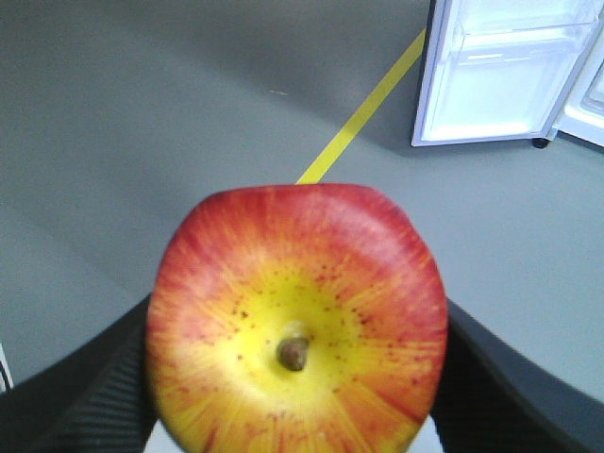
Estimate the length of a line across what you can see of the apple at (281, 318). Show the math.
Real span ≈ 6.4 cm
Opposite edges: (147, 318), (446, 318)
Apparent span = 446 - 147 = 299 px
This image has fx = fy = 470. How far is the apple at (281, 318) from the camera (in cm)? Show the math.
Depth = focal length * real span / apparent span = 470 * 6.4 / 299 = 10.1 cm
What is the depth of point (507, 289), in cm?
116.5
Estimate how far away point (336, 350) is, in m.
0.100
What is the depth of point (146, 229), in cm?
136.6
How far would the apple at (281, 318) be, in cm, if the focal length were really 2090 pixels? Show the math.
Depth = focal length * real span / apparent span = 2090 * 6.4 / 299 = 44.7 cm
